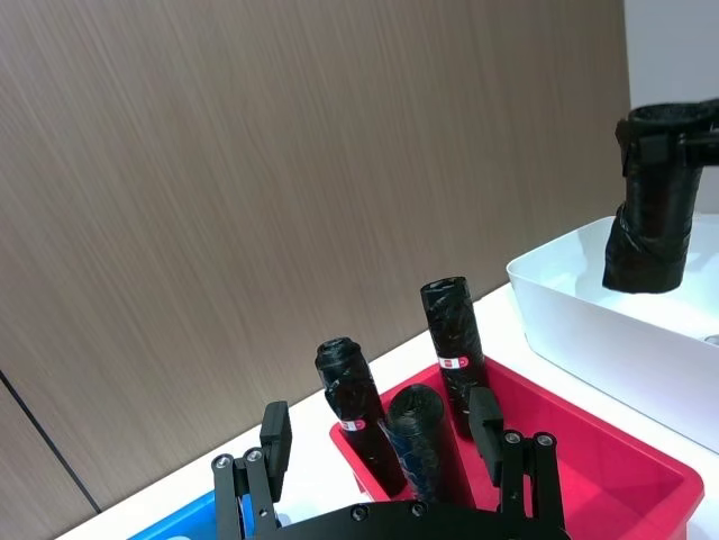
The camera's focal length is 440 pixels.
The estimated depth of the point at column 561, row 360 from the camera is 0.499 metres.
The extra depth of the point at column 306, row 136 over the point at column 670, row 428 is 0.148 metres.
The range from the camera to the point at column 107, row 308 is 0.483 metres.
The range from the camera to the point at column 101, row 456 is 0.506 metres.
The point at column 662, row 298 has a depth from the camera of 0.557 metres.
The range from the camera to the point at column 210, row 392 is 0.550 metres.
